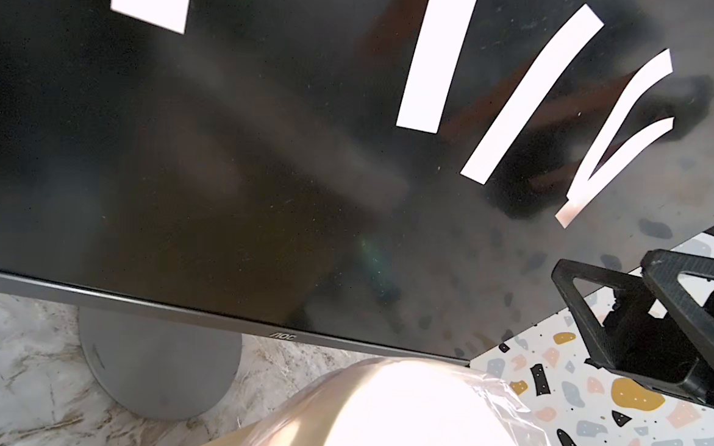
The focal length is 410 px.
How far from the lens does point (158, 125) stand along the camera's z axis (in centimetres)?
15.4

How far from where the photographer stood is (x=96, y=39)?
0.126 metres

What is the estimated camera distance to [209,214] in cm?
19.7

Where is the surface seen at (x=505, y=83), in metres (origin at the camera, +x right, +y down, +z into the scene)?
(0.065, -0.058, 0.208)

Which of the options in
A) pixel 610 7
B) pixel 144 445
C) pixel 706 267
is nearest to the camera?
pixel 610 7

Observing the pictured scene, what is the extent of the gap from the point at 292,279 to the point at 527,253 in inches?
7.60

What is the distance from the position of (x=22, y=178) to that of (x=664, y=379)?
0.367 m

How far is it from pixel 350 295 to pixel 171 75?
199 mm

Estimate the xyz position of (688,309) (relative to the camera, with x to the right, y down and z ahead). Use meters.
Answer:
(0.160, 0.041, 0.230)

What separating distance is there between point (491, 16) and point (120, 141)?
153 mm

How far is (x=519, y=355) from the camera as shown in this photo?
0.824 meters

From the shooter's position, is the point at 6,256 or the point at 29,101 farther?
the point at 6,256

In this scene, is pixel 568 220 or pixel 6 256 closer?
pixel 6 256

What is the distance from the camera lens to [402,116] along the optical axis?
0.197m

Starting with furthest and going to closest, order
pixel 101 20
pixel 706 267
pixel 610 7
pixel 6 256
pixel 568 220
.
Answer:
pixel 568 220 → pixel 706 267 → pixel 610 7 → pixel 6 256 → pixel 101 20

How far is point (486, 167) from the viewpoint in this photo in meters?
0.249

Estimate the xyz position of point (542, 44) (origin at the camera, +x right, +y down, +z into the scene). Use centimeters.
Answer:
(7.7, -7.0, 19.9)

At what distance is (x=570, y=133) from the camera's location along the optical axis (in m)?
0.254

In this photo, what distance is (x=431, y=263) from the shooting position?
30.9 centimetres

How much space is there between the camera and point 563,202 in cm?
30.8

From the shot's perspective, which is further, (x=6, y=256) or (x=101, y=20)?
(x=6, y=256)

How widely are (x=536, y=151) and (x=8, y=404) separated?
1.403 feet

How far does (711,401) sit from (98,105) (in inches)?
13.75
